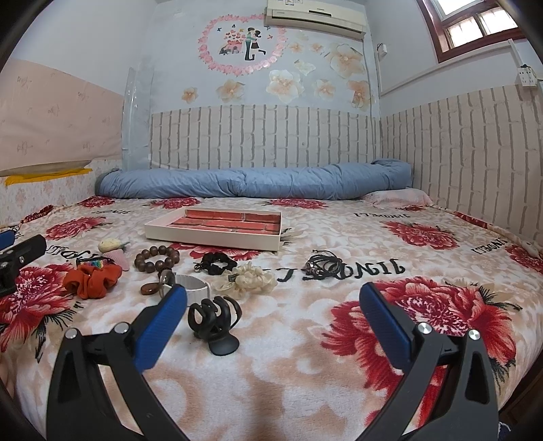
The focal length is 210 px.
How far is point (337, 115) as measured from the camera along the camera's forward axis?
140.0 centimetres

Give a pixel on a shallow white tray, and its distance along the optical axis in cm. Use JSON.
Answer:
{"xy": [210, 242], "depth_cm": 43.7}

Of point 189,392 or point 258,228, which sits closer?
point 189,392

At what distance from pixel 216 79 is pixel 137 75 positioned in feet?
2.439

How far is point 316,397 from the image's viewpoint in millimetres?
116

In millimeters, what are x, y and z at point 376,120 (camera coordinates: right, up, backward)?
(853, 832, -1413)

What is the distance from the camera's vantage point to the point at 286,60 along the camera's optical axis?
1261 millimetres

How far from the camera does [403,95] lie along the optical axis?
41.34 inches

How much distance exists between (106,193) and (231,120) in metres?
1.012

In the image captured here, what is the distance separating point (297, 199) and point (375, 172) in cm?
47.2

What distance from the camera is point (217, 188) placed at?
106.2 centimetres

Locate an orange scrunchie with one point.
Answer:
[91, 279]

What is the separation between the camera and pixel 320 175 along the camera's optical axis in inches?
44.00

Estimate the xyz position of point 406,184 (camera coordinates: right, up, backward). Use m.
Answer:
(0.795, 0.229, -1.045)

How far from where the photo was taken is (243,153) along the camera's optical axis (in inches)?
56.87

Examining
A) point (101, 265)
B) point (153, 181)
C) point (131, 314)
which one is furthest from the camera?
point (153, 181)

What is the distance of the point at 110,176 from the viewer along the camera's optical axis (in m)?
1.040

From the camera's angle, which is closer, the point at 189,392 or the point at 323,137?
the point at 189,392

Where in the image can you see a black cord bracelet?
(322, 265)

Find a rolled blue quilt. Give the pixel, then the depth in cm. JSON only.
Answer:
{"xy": [251, 181], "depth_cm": 108.0}

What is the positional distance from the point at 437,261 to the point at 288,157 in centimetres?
128.0

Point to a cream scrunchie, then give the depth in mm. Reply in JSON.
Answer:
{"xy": [251, 279], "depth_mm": 252}

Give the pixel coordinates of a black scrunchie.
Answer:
(217, 263)
